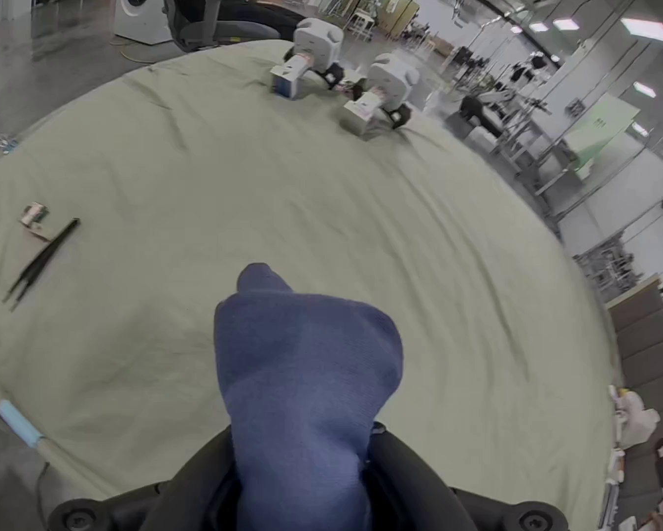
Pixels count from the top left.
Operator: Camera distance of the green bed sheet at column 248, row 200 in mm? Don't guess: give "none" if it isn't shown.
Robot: About 314 millimetres.
